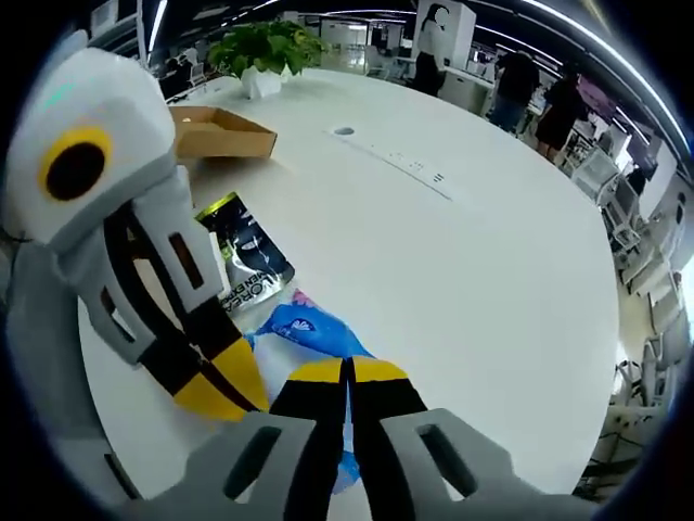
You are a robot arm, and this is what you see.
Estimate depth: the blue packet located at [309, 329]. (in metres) 0.134
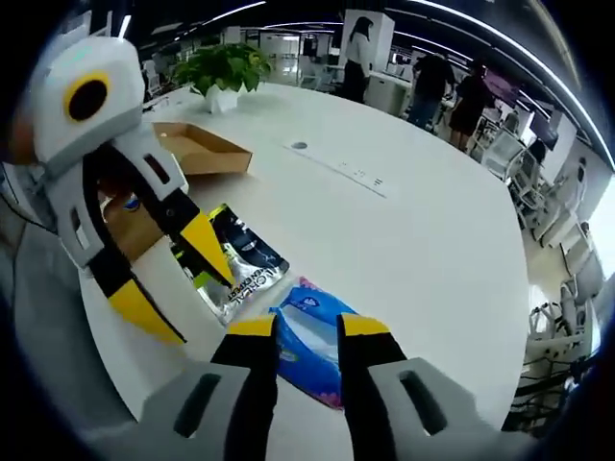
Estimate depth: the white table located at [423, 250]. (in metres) 0.299
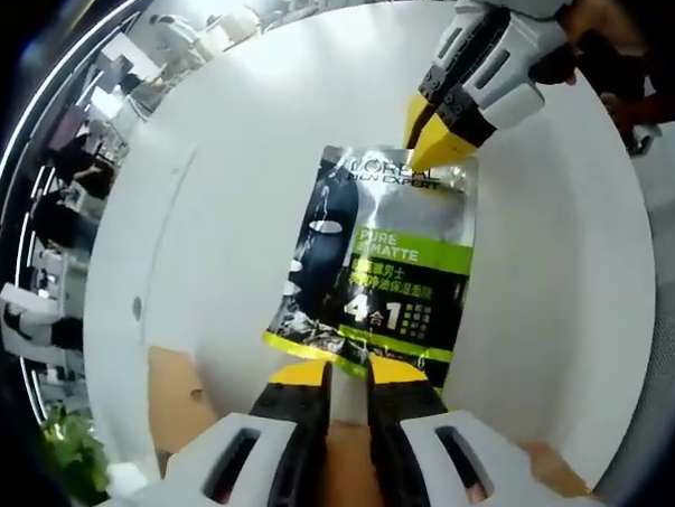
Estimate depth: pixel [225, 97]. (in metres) 0.308
